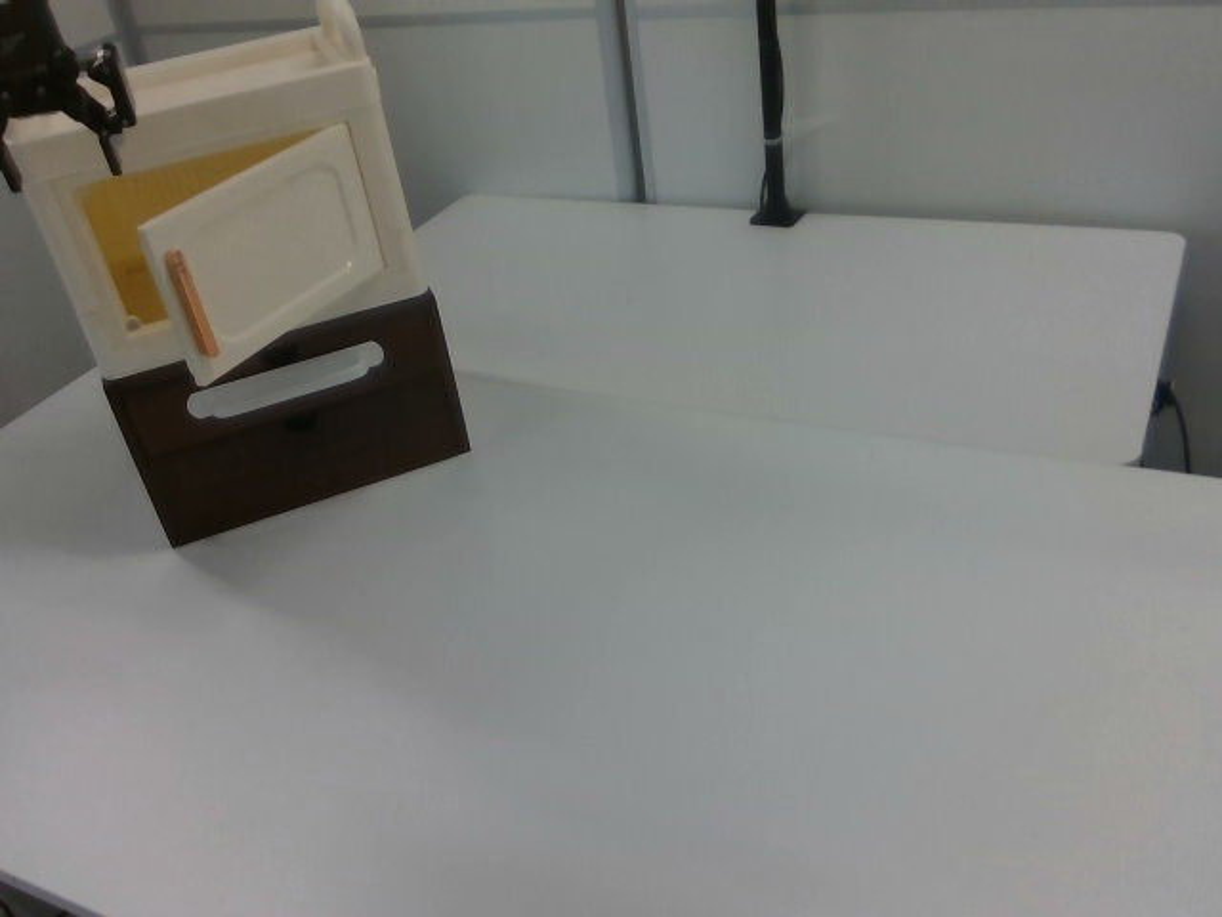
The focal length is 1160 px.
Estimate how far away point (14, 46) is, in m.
0.830
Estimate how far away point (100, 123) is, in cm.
91.9
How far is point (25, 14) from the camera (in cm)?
82.3
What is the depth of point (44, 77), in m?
0.879
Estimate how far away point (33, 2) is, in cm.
82.6
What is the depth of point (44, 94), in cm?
88.0
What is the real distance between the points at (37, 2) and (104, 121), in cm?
10.8
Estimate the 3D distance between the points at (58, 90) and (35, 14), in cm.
6.7
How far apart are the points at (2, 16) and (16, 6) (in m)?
0.013
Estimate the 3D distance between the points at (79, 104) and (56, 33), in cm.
6.5
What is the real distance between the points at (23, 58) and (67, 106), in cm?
5.9
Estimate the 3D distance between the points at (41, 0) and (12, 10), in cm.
2.6
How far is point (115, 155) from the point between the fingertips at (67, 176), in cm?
4.7
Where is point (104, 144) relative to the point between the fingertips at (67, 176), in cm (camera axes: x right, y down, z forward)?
4.1, -2.0, -2.5
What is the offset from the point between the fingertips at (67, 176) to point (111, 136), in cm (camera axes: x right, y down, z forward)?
4.9, -2.5, -2.9
